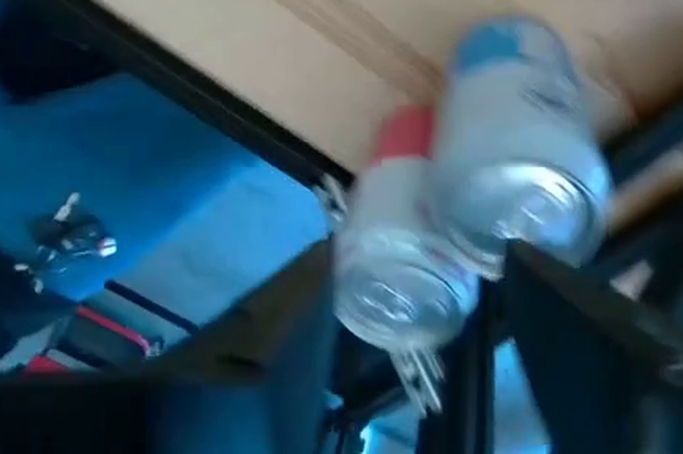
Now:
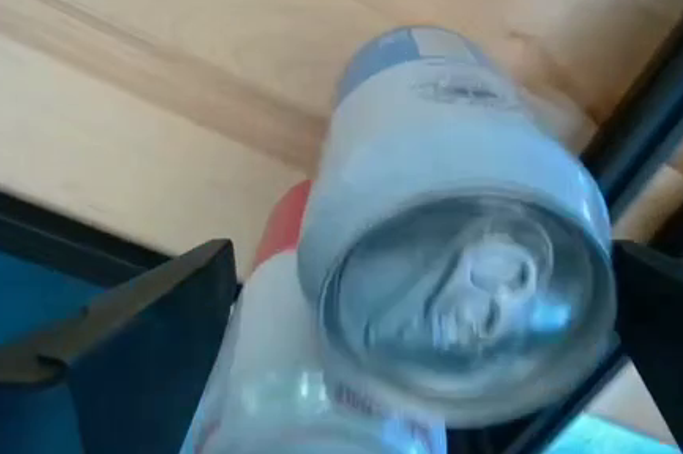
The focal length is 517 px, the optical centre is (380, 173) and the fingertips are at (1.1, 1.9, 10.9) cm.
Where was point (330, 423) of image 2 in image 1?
[418, 260]
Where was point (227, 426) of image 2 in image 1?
[359, 250]
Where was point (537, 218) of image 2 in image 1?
[565, 181]
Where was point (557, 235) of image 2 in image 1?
[574, 192]
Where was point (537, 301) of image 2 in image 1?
[555, 226]
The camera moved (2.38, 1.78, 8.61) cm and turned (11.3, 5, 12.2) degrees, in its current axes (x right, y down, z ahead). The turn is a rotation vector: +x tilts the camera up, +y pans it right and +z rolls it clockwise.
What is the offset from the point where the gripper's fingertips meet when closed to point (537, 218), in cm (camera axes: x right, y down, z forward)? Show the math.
Same point in image 1: (565, 181)
Lens distortion: small
With the camera's turn undone = (565, 181) rotated by (-11.3, -5, -12.2) degrees = (526, 248)
Shift in y = 248 - 218 = 30 px
Pixels from centre = 248 - 173 = 75 px
Depth = (focal length * move down - pixels from centre * move ahead) / shift = (517 * 1.78 - 75 * 8.61) / 30 = (920.26 - 645.75) / 30 = 274.51 / 30 = 9.2 cm
Right of the camera = (x - centre x) * depth / focal length = (537 - 380) * 9.2 / 517 = 2.8 cm
Down from the camera = (y - centre y) * depth / focal length = (218 - 173) * 9.2 / 517 = 0.8 cm
Offset = (right, down, depth) - fingertips = (2.8, 0.8, 9.2) - (1.1, 1.9, 10.9) = (1.7, -1.1, -1.7) cm
Between the fingers? maybe
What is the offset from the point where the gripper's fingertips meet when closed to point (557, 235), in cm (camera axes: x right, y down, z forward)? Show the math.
Same point in image 1: (574, 192)
Lens distortion: small
With the camera's turn undone = (574, 192) rotated by (-11.3, -5, -12.2) degrees = (538, 257)
Shift in y = 257 - 235 = 22 px
Pixels from centre = 257 - 173 = 84 px
Depth = (focal length * move down - pixels from centre * move ahead) / shift = (517 * 1.78 - 84 * 8.61) / 22 = (920.26 - 723.24) / 22 = 197.02 / 22 = 9.0 cm
Right of the camera = (x - centre x) * depth / focal length = (557 - 380) * 9.0 / 517 = 3.1 cm
Down from the camera = (y - centre y) * depth / focal length = (235 - 173) * 9.0 / 517 = 1.1 cm
Offset = (right, down, depth) - fingertips = (3.1, 1.1, 9.0) - (1.1, 1.9, 10.9) = (2.0, -0.8, -1.9) cm
Between the fingers? maybe
